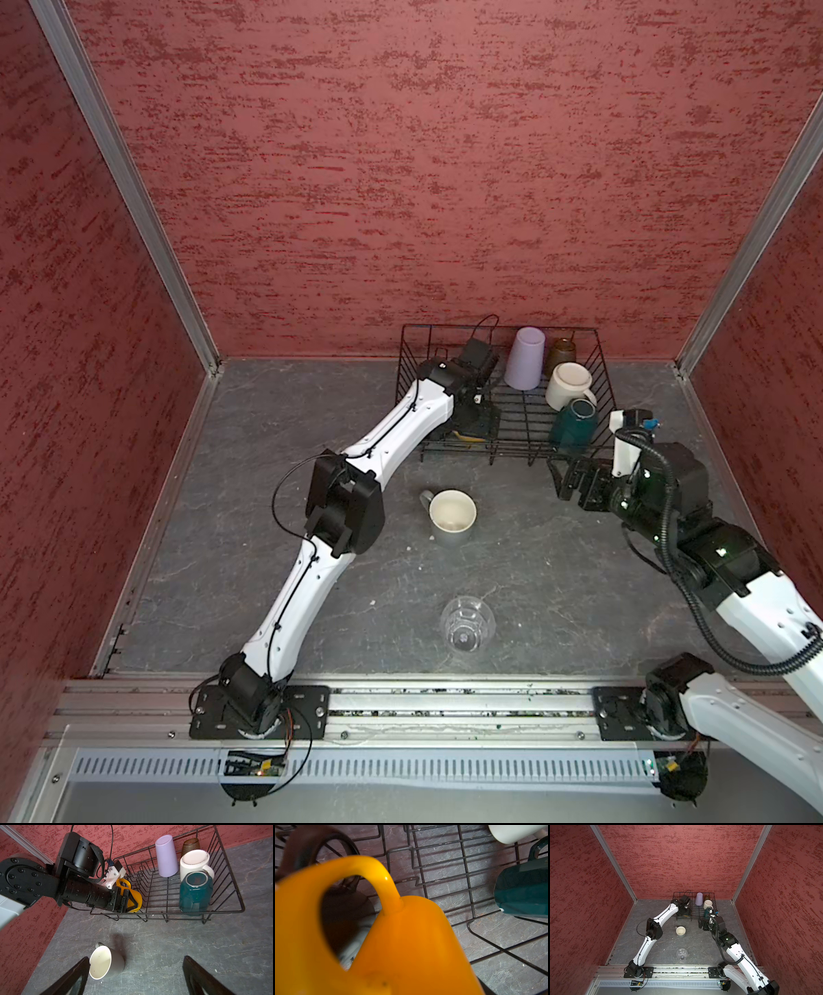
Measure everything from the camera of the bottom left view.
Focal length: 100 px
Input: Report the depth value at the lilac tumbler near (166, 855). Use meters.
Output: About 0.357 m from the camera.
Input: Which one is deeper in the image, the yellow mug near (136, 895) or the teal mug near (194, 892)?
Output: I'd go with the yellow mug.
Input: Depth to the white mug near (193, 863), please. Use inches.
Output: Looks like 11.8 in.
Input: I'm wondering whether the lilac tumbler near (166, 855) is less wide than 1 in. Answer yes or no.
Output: No
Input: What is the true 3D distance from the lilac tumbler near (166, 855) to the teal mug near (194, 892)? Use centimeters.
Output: Just about 19.7 cm.
